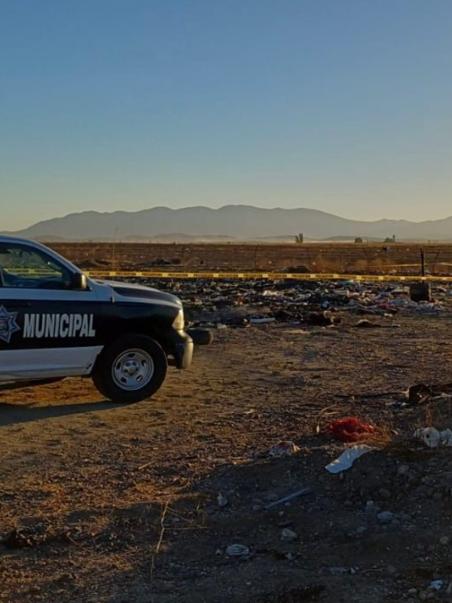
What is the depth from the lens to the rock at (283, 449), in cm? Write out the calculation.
Opposite edges: (268, 453), (299, 448)
Actual span parallel to the image plane ≈ 26.2 cm
Span in the image = √((299 − 268)² + (453 − 448)²) = 31 px
Focal length ≈ 800 px
Depth = focal length × actual span ÷ span in the image = 800 × 26.2 ÷ 31 = 676.1 cm
